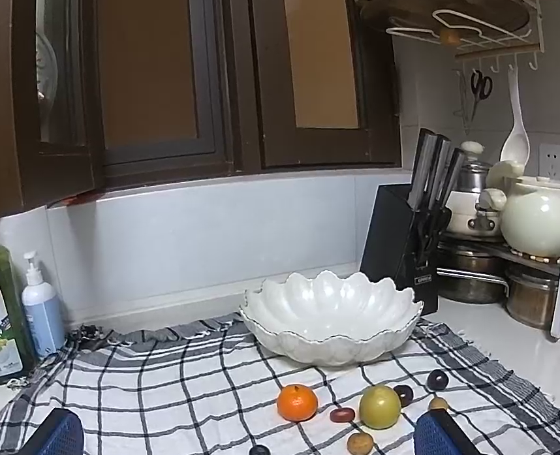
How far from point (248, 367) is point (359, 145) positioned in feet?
1.851

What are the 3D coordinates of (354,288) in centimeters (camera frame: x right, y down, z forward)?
(13.7, 10.9, 71.6)

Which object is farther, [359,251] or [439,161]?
[359,251]

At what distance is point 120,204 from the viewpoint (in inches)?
25.19

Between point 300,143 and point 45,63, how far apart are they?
0.517 meters

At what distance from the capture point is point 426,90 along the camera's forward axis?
856 mm

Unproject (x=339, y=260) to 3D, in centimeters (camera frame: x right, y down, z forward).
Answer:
(12.4, 6.8, 83.4)

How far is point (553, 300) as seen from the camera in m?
0.586

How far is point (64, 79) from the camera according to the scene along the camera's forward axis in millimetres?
544

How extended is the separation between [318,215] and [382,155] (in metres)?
0.252

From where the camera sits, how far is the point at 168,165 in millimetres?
800

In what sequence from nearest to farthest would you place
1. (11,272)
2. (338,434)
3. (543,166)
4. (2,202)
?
1. (2,202)
2. (338,434)
3. (11,272)
4. (543,166)

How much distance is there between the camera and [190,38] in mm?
792

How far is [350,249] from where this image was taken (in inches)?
33.18

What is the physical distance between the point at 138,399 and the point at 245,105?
572 mm

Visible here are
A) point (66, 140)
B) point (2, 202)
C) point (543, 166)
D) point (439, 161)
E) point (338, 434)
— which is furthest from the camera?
point (543, 166)

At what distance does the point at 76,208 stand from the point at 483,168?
75.2cm

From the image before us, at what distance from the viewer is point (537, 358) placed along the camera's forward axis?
0.510 metres

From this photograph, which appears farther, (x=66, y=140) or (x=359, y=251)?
(x=359, y=251)

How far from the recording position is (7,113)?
1.051ft

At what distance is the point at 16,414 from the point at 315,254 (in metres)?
0.611

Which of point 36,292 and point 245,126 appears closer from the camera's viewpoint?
point 36,292

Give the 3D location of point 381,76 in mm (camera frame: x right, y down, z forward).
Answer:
(242, -364, 891)
